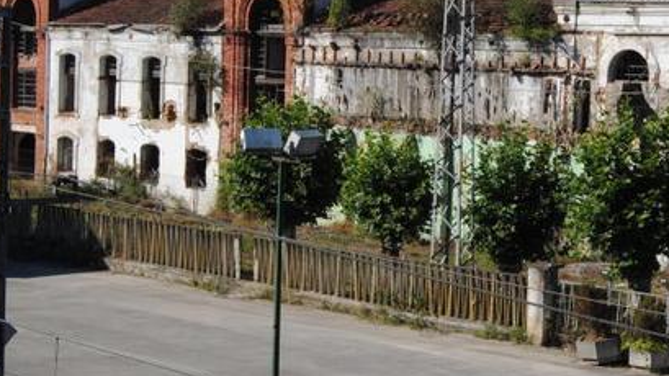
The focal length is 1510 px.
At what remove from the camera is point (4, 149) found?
15.8 m

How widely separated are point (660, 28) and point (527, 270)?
9217mm

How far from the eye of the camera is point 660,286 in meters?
34.0

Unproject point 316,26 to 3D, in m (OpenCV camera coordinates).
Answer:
(-0.55, -4.87, 45.51)

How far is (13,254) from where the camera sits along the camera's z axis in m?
41.3

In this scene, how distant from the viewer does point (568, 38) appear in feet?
128

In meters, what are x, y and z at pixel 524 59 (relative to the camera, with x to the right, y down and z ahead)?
(5.05, -3.42, 39.84)

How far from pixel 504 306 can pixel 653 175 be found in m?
3.92

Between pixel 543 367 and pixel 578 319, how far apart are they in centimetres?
160

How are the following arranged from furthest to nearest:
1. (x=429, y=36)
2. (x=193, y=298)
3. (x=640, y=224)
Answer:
(x=429, y=36)
(x=193, y=298)
(x=640, y=224)

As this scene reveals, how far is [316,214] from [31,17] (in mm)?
21617

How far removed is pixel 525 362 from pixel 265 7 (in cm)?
2245

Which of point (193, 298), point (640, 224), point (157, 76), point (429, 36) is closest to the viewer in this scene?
point (640, 224)

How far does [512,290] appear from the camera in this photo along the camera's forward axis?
29.7 meters

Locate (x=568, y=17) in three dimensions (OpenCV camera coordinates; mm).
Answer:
(6107, -4461, 38930)

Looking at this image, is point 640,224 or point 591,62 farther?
point 591,62

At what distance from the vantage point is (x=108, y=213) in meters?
39.4

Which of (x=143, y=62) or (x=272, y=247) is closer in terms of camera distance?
(x=272, y=247)

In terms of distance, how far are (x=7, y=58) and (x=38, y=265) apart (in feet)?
80.4

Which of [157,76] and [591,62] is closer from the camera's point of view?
[591,62]

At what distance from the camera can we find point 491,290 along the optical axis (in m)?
30.1

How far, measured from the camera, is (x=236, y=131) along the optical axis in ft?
156

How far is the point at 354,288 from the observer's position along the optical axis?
108 feet
